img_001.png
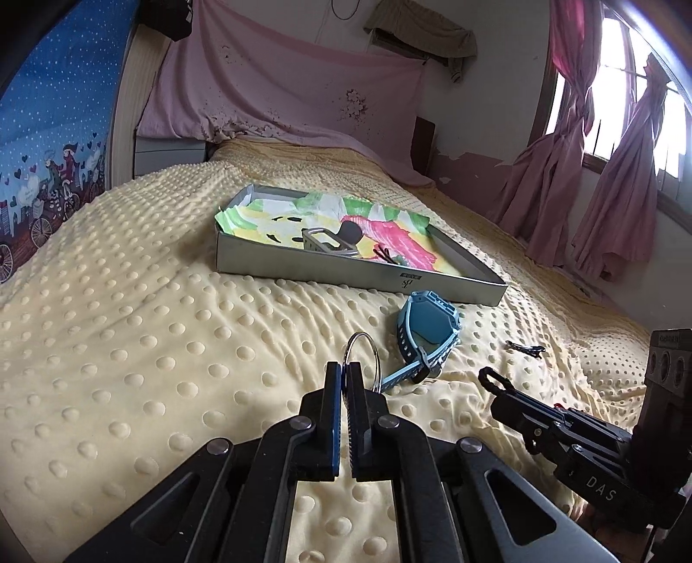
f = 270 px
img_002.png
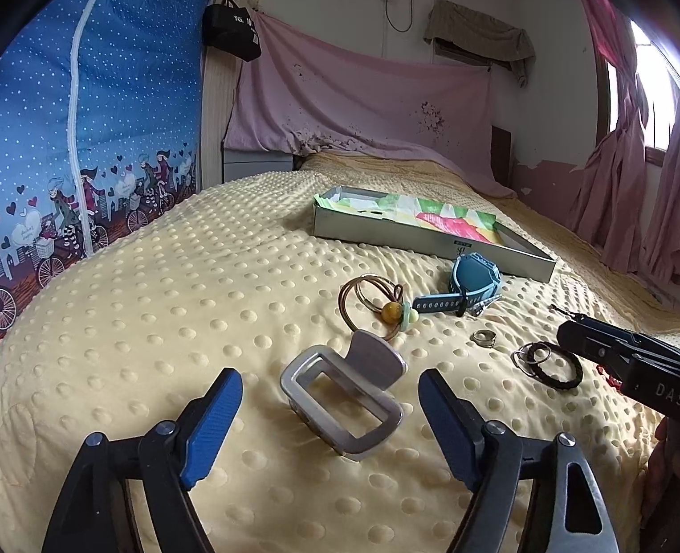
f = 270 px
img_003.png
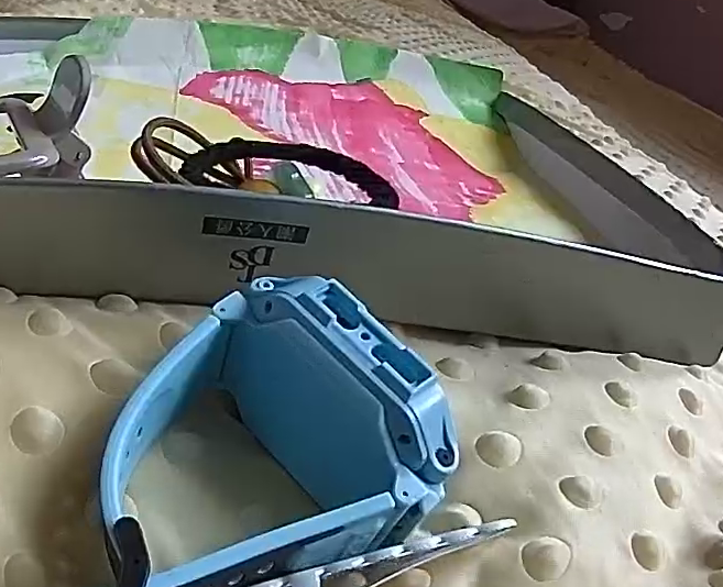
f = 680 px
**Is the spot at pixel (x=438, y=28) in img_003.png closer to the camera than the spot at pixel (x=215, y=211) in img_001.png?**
nope

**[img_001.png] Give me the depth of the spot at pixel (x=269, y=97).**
around 1.163 metres

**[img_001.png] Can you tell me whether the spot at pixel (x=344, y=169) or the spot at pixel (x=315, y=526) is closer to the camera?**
the spot at pixel (x=315, y=526)

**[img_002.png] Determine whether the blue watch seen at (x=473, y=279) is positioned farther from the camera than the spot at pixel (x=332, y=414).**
yep

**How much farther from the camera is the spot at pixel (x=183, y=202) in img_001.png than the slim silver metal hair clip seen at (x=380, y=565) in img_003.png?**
0.199 metres

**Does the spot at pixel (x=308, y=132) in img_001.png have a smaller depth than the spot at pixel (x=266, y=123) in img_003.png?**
nope

